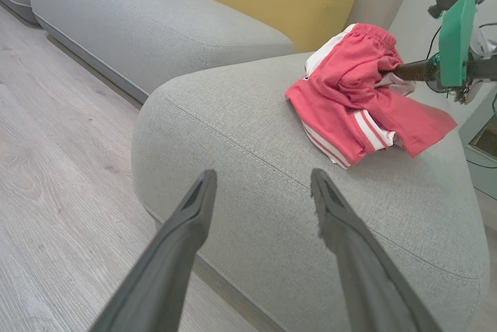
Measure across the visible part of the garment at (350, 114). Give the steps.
Physical size ~ 15.1 cm
Opposite edges: (312, 142), (399, 79)
Size in the image = sqrt((399 - 312)**2 + (142 - 79)**2) = 107 px
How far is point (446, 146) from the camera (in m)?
0.453
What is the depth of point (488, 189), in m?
1.125
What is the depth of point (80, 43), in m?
0.923
